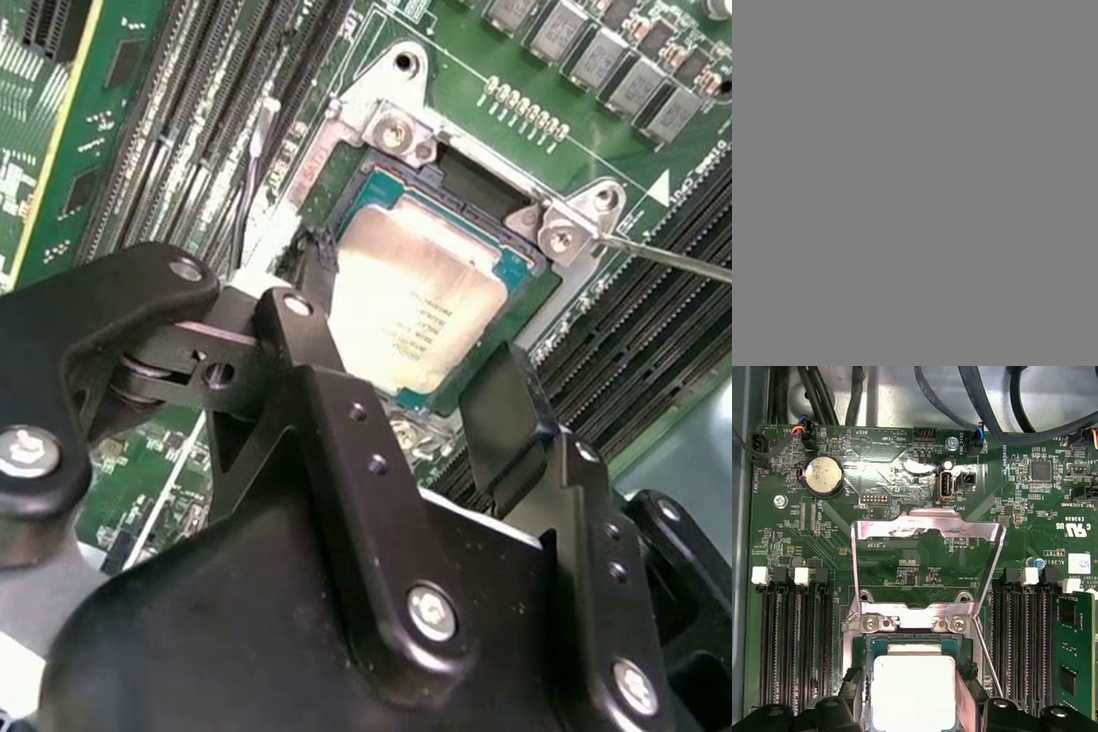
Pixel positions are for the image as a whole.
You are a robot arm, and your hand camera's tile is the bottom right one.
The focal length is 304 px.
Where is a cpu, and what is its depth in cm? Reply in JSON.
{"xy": [911, 690], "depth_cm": 14.8}
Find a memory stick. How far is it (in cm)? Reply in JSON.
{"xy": [1076, 649], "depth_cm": 14.6}
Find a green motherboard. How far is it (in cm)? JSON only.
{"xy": [900, 563], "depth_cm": 16.7}
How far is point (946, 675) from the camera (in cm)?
14.9
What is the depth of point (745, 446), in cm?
14.3
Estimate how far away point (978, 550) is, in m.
0.169
